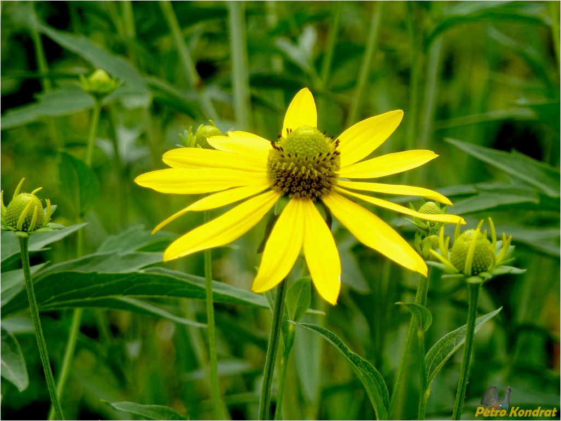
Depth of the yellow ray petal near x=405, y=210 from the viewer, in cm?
about 22.4 centimeters
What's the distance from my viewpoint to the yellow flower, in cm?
about 24.6 centimeters
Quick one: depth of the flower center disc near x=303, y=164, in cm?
about 24.4 centimeters
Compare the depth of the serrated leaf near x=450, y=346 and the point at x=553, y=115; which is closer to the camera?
the serrated leaf near x=450, y=346
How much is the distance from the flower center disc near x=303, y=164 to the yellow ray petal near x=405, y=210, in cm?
about 3.5 centimeters
